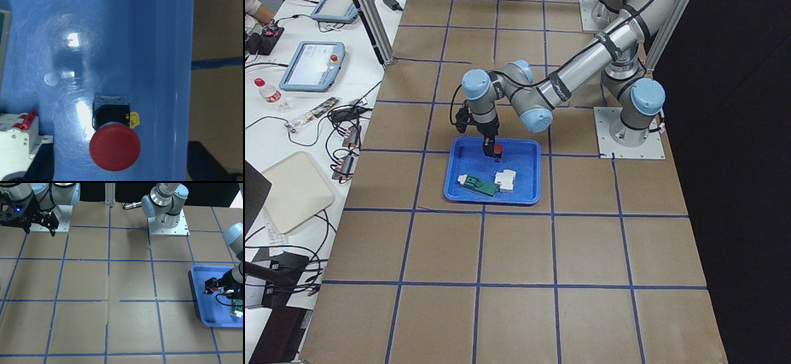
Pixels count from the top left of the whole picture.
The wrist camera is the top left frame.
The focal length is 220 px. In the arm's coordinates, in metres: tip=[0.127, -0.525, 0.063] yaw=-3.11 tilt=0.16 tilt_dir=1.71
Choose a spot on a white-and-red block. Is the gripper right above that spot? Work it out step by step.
White-and-red block: at (2, 147)
Where the gripper would land: (118, 147)
Offset right in the picture ~ -0.099 m
Offset up in the picture ~ -0.018 m
Picture right, in the arm's axes = (cos(yaw), sin(yaw)) = (cos(-3.11), sin(-3.11)) = (-1.000, -0.032)
Picture up, in the arm's axes = (-sin(yaw), cos(yaw)) = (0.032, -1.000)
Move = offset right * picture right + offset up * picture up = -0.099 * (-1.000, -0.032) + (-0.018) * (0.032, -1.000) = (0.098, 0.021) m
New position = tip + move = (0.127, -0.525) + (0.098, 0.021) = (0.225, -0.504) m
Distance to move = sqrt(0.098**2 + 0.021**2) = 0.100 m
Lined up (within 0.02 m)? 0.100 >= 0.02, so no
